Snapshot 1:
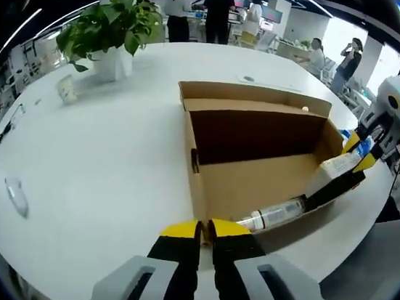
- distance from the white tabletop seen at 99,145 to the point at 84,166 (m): 0.054
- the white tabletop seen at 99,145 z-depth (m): 0.256
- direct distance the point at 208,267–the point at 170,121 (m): 0.270
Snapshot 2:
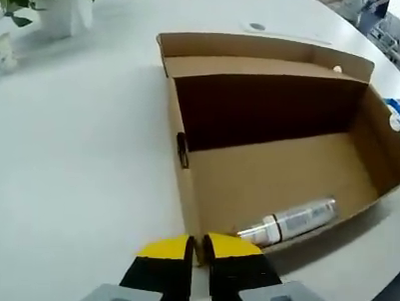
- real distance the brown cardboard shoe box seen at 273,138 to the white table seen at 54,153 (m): 0.287
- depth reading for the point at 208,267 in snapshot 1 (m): 0.151
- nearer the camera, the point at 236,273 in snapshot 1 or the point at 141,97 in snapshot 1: point at 236,273 in snapshot 1
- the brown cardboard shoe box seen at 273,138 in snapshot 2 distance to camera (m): 0.263
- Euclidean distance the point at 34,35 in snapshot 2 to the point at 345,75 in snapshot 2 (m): 0.755
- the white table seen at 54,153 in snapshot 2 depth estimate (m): 0.224
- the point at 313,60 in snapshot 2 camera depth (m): 0.346
